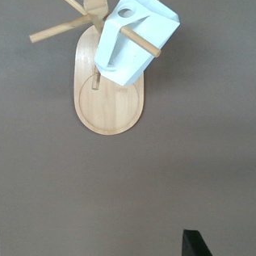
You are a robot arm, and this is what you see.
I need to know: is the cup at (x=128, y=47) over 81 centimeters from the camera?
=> no
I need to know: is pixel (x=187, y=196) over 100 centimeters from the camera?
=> no
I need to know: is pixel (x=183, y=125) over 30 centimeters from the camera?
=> yes
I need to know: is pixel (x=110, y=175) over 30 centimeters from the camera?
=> yes
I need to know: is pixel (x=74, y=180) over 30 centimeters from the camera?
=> yes
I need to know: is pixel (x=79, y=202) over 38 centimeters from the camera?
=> yes
